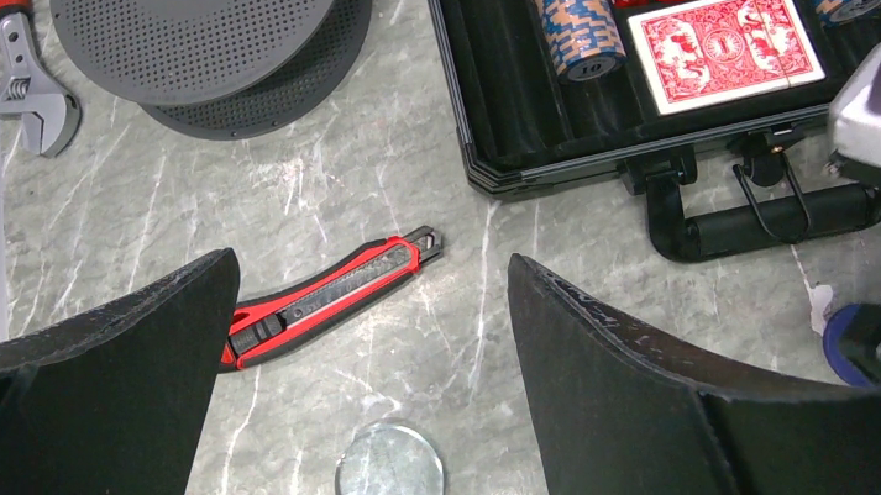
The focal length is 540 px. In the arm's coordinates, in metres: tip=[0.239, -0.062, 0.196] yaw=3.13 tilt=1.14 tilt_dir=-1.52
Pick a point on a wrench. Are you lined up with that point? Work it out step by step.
Wrench: pixel (32, 99)
Spot straight below the gripper: (424, 304)
Error right in the image ≈ -0.286 m
Error up in the image ≈ 0.145 m
Image right, in the arm's axes = (cos(yaw), sin(yaw)) = (cos(3.13), sin(3.13)) = (-1.000, 0.012)
Image up, in the arm's axes = (-sin(yaw), cos(yaw)) = (-0.012, -1.000)
Move = error right × image right + error up × image up = -0.286 × (-1.000, 0.012) + 0.145 × (-0.012, -1.000) = (0.284, -0.148) m
Goal = tip + move = (0.239, -0.062) + (0.284, -0.148) = (0.523, -0.210) m
Distance to move = √(0.284² + (-0.148)²) = 0.320 m
Lined up (within 0.02 m)? 0.320 ≥ 0.02, so no
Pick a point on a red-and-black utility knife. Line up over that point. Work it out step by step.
Red-and-black utility knife: pixel (283, 319)
Spot straight below the gripper: (424, 304)
Error right in the image ≈ -0.085 m
Error up in the image ≈ -0.010 m
Image right, in the arm's axes = (cos(yaw), sin(yaw)) = (cos(3.13), sin(3.13)) = (-1.000, 0.012)
Image up, in the arm's axes = (-sin(yaw), cos(yaw)) = (-0.012, -1.000)
Move = error right × image right + error up × image up = -0.085 × (-1.000, 0.012) + (-0.010) × (-0.012, -1.000) = (0.085, 0.009) m
Goal = tip + move = (0.239, -0.062) + (0.085, 0.009) = (0.324, -0.053) m
Distance to move = √(0.085² + 0.009²) = 0.085 m
Lined up before moving (within 0.02 m)? 0.085 ≥ 0.02, so no
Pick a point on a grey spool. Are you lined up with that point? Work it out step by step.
Grey spool: pixel (184, 43)
Spot straight below the gripper: (424, 304)
Error right in the image ≈ -0.137 m
Error up in the image ≈ 0.147 m
Image right, in the arm's axes = (cos(yaw), sin(yaw)) = (cos(3.13), sin(3.13)) = (-1.000, 0.012)
Image up, in the arm's axes = (-sin(yaw), cos(yaw)) = (-0.012, -1.000)
Move = error right × image right + error up × image up = -0.137 × (-1.000, 0.012) + 0.147 × (-0.012, -1.000) = (0.135, -0.149) m
Goal = tip + move = (0.239, -0.062) + (0.135, -0.149) = (0.374, -0.211) m
Distance to move = √(0.135² + (-0.149)²) = 0.201 m
Lined up (within 0.02 m)? 0.201 ≥ 0.02, so no
